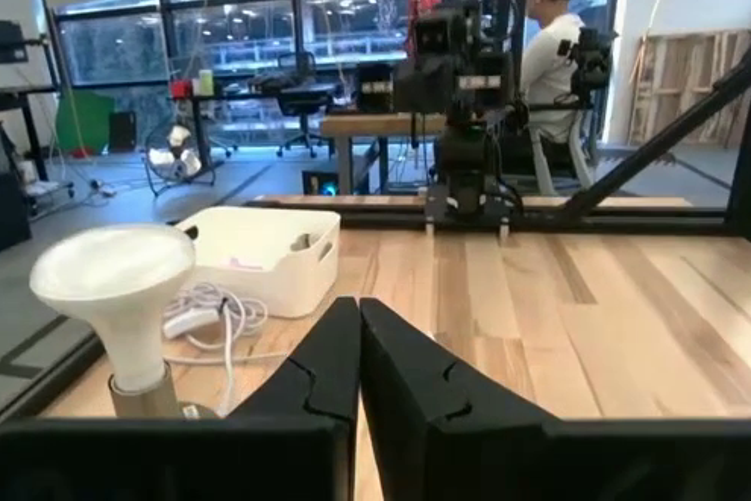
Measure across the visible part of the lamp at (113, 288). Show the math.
Actual size ≈ 11.2 cm
Opposite edges: (113, 226), (113, 401)
Size in the image = 401 − 226 = 175 px
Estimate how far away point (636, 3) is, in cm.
377.5
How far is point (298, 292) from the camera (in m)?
0.53
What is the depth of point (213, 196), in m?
3.78
